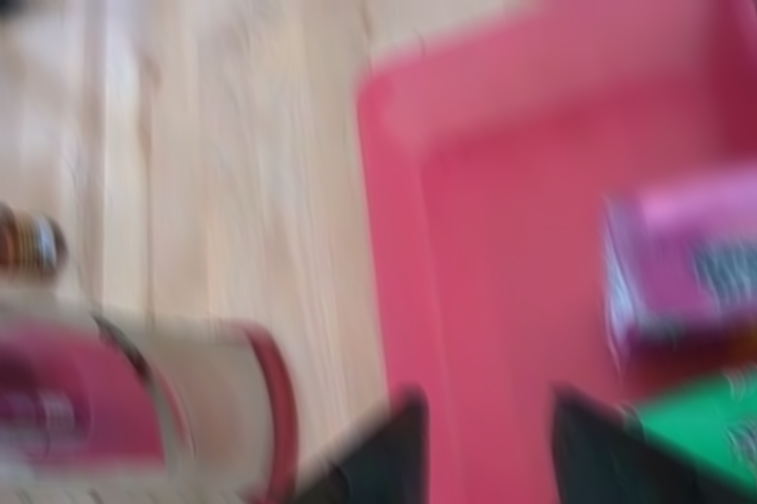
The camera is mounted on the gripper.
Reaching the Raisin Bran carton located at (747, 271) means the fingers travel 8.0 centimeters right, 1.1 centimeters up and 6.2 centimeters forward.
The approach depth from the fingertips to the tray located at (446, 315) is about 20.6 centimeters.
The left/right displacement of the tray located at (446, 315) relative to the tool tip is 0.3 centimeters left.
